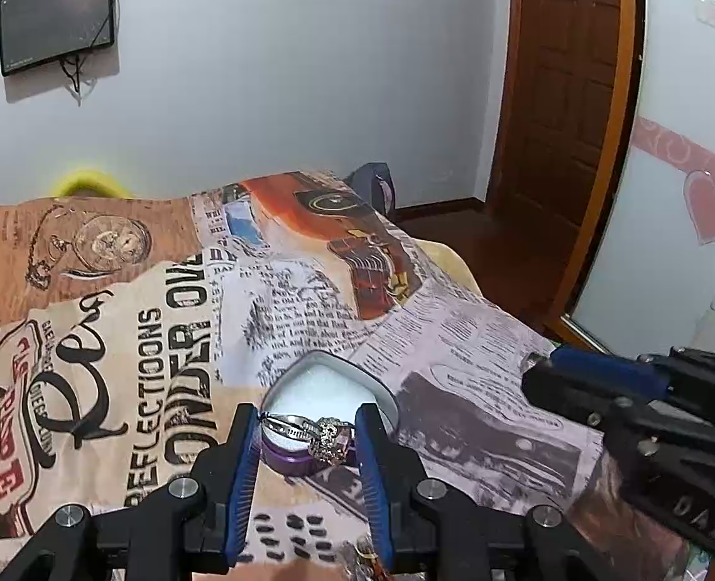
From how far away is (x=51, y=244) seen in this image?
44.6cm

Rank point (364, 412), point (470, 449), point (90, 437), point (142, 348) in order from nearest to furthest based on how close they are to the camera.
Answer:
point (364, 412) < point (90, 437) < point (470, 449) < point (142, 348)

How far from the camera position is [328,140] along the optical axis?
5.172 feet

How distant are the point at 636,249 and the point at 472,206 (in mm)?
1395

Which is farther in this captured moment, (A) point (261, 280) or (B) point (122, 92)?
(B) point (122, 92)

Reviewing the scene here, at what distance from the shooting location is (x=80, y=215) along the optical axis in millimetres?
504

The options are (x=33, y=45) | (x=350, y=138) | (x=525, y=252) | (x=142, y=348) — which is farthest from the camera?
(x=525, y=252)

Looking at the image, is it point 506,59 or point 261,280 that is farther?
point 506,59

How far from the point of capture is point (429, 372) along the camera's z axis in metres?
0.341

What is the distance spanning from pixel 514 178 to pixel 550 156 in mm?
291

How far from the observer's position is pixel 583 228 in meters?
1.108

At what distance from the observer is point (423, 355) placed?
356 mm

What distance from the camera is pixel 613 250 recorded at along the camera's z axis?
1.060m

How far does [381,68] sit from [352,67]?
15.5 cm

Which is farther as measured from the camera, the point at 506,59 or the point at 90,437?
the point at 506,59

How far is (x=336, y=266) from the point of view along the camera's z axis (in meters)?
0.455

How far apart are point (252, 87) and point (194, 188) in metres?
0.450

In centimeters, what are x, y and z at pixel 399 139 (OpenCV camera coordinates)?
(21.6, -73.6, 177.9)

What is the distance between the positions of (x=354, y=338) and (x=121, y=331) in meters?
0.223

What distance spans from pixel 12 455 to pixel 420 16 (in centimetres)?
198.9

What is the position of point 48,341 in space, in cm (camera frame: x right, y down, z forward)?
(-35.0, 5.2, 33.5)

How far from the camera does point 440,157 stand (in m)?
1.994

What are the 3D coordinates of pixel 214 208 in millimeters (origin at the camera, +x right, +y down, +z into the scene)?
(-294, -176, 757)
